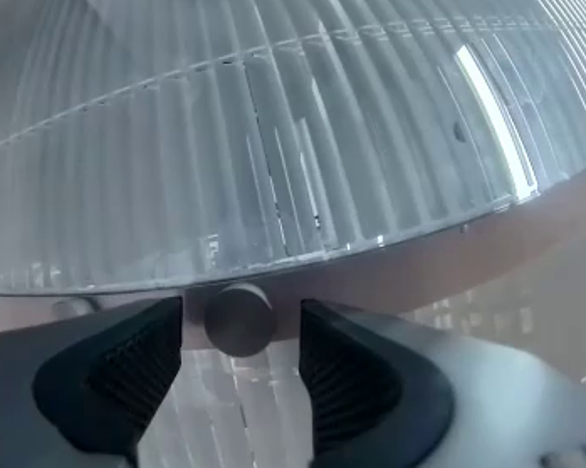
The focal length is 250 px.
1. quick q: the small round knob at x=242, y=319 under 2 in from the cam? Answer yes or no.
no
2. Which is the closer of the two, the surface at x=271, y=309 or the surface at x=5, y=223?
surface at x=271, y=309
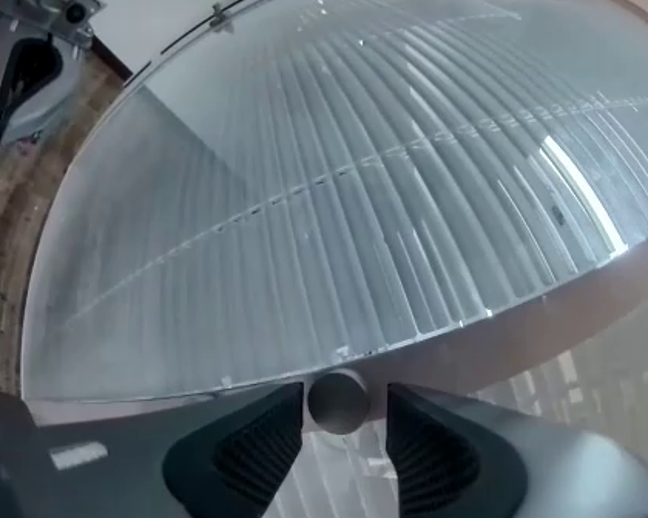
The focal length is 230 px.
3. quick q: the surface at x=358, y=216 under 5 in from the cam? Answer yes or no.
no
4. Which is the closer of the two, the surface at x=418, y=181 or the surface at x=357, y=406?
surface at x=357, y=406
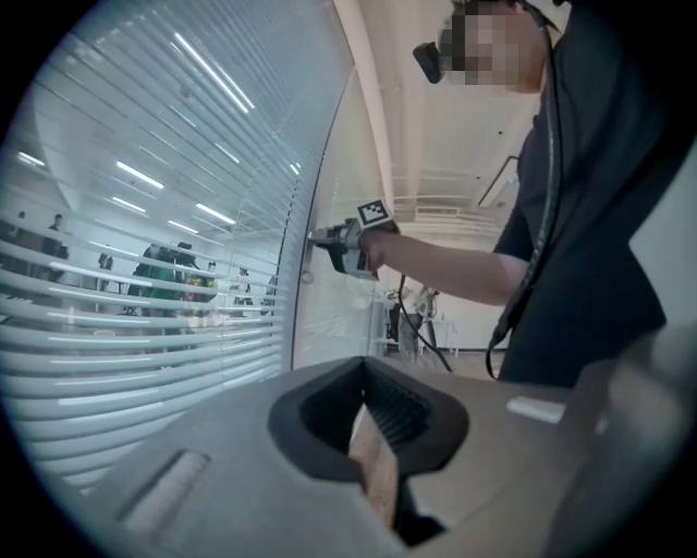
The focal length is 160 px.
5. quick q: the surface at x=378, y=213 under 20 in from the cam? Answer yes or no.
yes
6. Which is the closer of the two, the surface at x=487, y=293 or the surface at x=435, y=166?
surface at x=487, y=293
